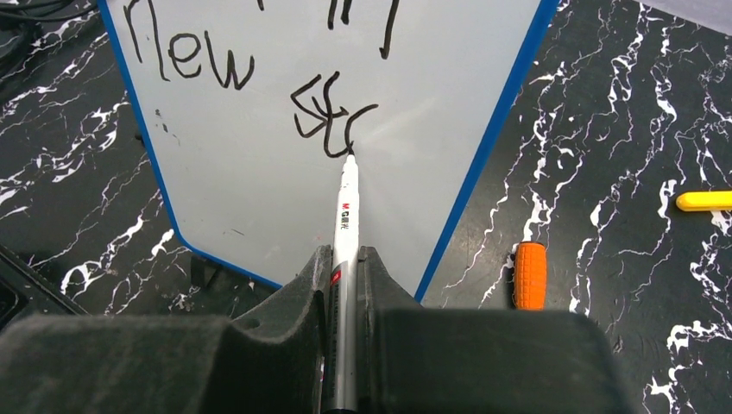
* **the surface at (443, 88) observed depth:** 15.7 cm
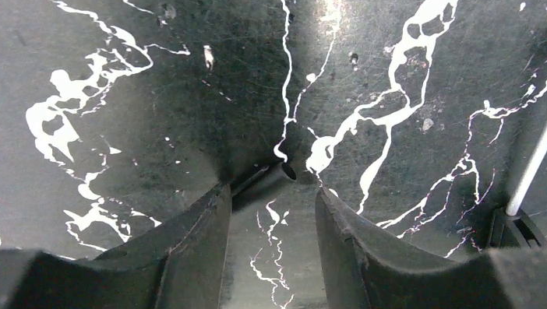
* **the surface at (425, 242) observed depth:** 20.0 cm
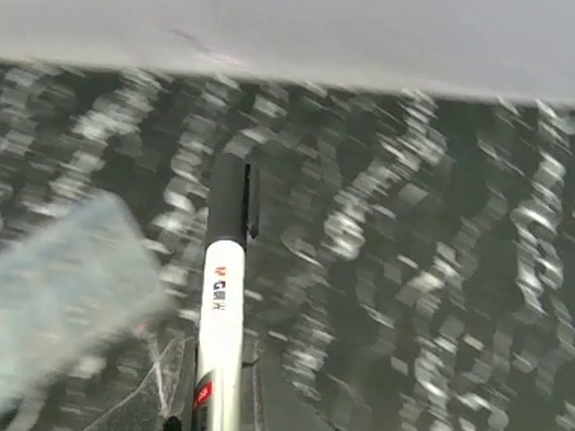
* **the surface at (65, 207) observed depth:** 67.9 cm
